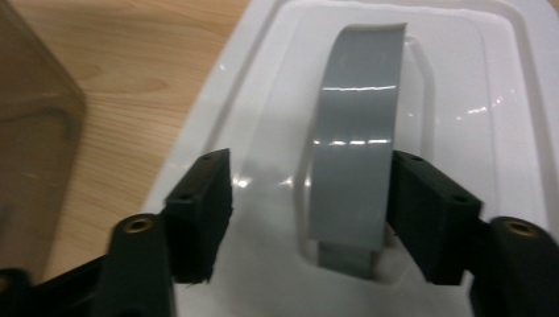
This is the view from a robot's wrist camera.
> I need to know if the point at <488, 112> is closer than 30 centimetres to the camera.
yep
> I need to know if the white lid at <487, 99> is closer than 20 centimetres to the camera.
yep
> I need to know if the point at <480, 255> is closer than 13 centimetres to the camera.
yep
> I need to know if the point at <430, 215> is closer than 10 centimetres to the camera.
yep
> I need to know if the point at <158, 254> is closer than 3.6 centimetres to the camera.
nope
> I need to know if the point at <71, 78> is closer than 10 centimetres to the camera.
nope
